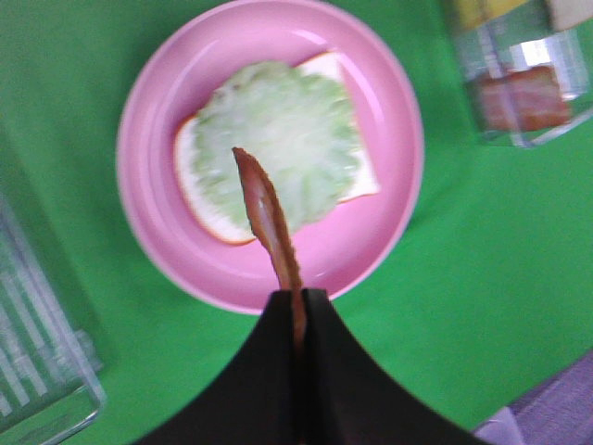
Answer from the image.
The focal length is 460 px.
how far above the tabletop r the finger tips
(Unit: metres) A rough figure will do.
The fingertips are 0.21 m off the tabletop.
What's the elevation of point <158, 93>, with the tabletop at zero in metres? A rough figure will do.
Relative to the tabletop, the height of point <158, 93> is 0.02 m.
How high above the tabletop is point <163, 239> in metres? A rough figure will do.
Measured up from the tabletop, point <163, 239> is at 0.02 m.
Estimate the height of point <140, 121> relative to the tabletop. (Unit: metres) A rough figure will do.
Measured up from the tabletop, point <140, 121> is at 0.02 m.
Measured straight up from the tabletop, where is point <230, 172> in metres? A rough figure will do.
Measured up from the tabletop, point <230, 172> is at 0.03 m.
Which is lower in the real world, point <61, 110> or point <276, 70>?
Of point <61, 110> and point <276, 70>, point <61, 110> is lower.
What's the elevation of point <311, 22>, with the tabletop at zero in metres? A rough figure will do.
Point <311, 22> is 0.02 m above the tabletop.
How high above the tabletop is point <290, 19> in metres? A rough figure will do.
Point <290, 19> is 0.02 m above the tabletop.
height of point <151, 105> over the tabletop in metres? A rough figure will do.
Relative to the tabletop, the height of point <151, 105> is 0.02 m.
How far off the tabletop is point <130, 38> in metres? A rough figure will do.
Point <130, 38> is 0.00 m above the tabletop.
